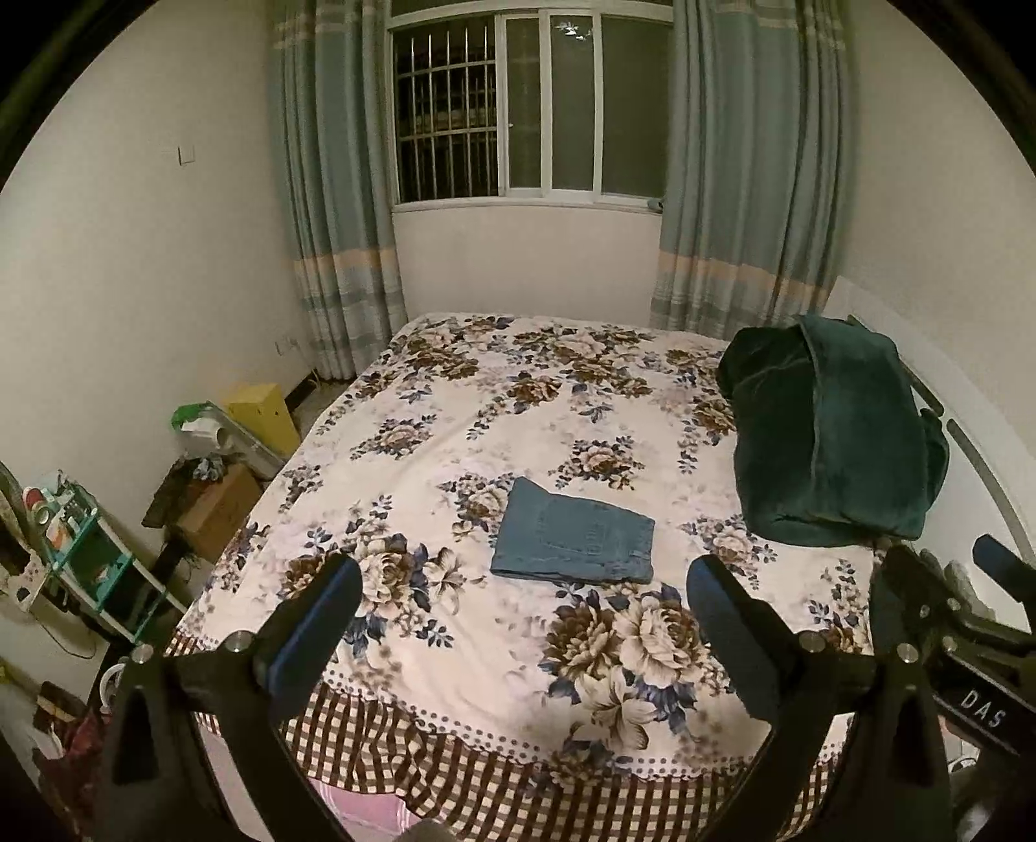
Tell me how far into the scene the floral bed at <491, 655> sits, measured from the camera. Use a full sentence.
Relative to the camera, the floral bed at <491, 655> sits at a depth of 0.62 metres.

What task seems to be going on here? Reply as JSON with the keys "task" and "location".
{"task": "folding clothing", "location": "on a bed"}

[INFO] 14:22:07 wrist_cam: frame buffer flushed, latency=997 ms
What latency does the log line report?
997 ms

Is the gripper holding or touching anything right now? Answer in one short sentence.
No, the gripper's jaws are open and do not appear to be holding anything.

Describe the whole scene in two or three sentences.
This is a bedroom with a large bed covered in a flower-patterned sheet, with a folded blue item in the middle and a dark green bundle of fabric to the right. Behind the bed is a window with bars, framed by grey-blue curtains. Along the left wall there are a teal-shelved rack, a cardboard box and a yellow container.

